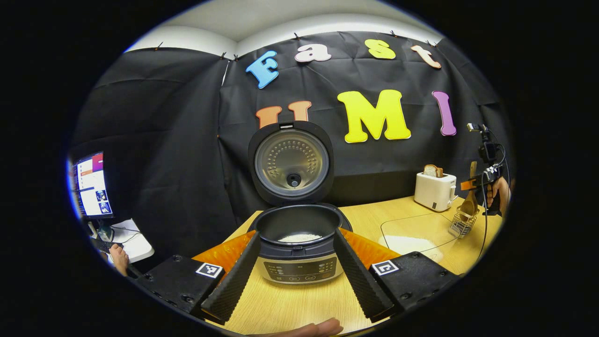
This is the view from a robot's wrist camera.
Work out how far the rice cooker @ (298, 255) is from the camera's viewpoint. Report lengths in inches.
approx. 7.3 inches
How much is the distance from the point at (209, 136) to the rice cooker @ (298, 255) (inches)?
approx. 33.8 inches
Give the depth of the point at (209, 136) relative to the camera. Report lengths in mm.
approx. 750 millimetres
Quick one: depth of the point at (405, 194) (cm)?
approx. 62.3 centimetres
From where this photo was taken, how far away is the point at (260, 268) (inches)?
approx. 8.1 inches
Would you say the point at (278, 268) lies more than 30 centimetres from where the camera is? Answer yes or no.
no
